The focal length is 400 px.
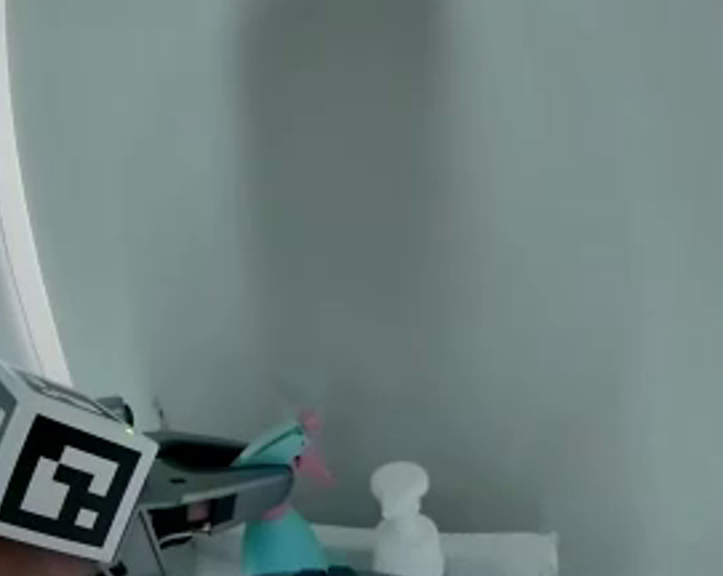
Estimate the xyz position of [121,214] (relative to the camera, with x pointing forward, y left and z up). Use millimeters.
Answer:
(502, 322, 110)

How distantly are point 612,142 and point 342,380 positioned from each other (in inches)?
14.60

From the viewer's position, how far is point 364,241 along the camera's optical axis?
42.4 cm

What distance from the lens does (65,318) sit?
22.42 inches

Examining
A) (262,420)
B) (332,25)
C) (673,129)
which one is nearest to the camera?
(673,129)

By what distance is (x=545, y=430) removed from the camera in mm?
408

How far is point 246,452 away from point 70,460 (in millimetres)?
145

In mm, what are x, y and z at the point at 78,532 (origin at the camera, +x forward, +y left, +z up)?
(132, 126, -104)

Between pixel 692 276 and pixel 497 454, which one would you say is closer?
pixel 692 276

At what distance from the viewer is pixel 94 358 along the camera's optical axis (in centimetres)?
56.6

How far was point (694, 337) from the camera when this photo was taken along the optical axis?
35.5 cm

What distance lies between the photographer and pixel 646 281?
36.1 cm

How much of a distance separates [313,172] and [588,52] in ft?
0.957

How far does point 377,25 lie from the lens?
1.260ft

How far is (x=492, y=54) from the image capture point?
14.33 inches

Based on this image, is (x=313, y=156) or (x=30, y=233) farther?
(x=30, y=233)

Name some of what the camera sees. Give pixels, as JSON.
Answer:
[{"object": "bottle", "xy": [281, 545]}]

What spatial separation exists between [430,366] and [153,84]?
0.478m
